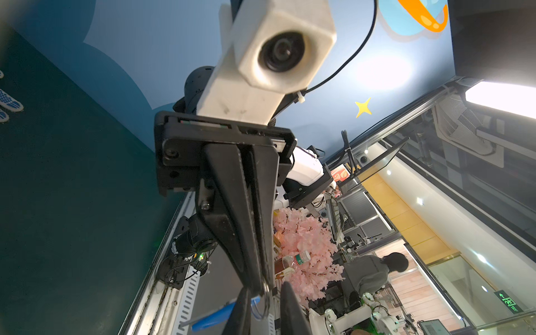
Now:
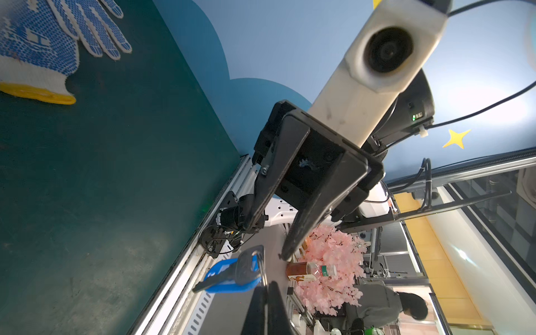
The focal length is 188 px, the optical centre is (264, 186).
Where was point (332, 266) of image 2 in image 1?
[304, 252]
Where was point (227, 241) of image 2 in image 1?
[191, 267]
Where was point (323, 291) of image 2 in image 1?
[308, 279]
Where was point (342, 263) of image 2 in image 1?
[315, 246]
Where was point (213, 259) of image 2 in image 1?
[179, 290]
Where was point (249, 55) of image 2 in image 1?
[164, 82]
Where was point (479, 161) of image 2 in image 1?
[387, 119]
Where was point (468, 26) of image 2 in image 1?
[336, 18]
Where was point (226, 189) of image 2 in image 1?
[177, 216]
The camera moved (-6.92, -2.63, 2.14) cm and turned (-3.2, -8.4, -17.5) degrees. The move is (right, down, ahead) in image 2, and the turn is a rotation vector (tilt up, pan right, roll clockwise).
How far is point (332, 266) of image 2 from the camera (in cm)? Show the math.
Match in image 1: (304, 252)
Lens distortion: small, but non-square pixels can throw off triangulation
Depth by eye ≈ 75.0 cm
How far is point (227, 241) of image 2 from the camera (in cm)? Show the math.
Match in image 1: (191, 267)
Lens distortion: small, but non-square pixels can throw off triangulation
Depth by eye ≈ 54.2 cm
